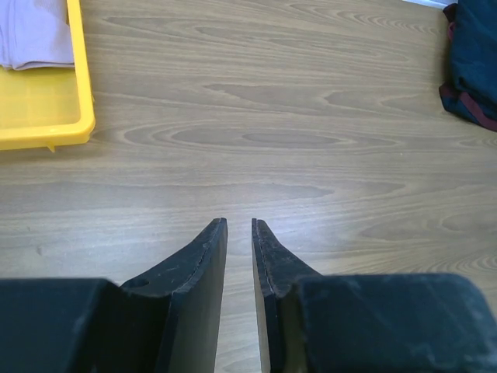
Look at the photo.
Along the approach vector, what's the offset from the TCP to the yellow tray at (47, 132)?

15 centimetres

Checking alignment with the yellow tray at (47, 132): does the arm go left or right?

left

